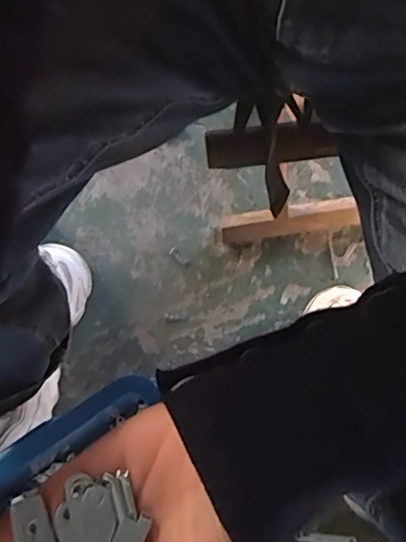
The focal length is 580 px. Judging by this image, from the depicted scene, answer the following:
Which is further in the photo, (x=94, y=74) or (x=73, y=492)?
(x=94, y=74)

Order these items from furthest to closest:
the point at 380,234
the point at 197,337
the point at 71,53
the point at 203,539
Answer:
the point at 197,337, the point at 380,234, the point at 71,53, the point at 203,539

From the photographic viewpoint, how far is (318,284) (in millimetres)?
708

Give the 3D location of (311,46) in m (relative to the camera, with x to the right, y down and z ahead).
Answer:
(0.064, -0.131, 0.337)

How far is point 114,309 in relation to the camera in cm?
71.2

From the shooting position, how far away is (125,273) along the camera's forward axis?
2.353 feet

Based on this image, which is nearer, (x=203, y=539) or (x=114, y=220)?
(x=203, y=539)

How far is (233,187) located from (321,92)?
35.2 centimetres

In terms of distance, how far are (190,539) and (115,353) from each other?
0.520 meters

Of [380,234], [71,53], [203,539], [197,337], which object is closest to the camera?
[203,539]

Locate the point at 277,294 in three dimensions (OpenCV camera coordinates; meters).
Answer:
(0.092, 0.029, 0.708)

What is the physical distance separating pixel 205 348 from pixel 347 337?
0.481m

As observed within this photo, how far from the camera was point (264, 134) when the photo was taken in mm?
474

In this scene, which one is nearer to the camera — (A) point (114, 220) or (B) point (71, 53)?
(B) point (71, 53)

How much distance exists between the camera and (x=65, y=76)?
287 mm

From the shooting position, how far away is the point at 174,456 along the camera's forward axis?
199 mm

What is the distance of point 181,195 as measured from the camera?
2.408 feet

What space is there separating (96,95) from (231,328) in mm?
434

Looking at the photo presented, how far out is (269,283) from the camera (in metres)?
0.711

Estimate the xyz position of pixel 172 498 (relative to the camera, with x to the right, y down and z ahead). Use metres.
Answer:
(-0.010, 0.078, 0.198)

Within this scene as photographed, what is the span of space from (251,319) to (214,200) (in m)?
0.156

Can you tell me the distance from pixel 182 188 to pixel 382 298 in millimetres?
527

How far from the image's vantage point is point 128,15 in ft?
1.013
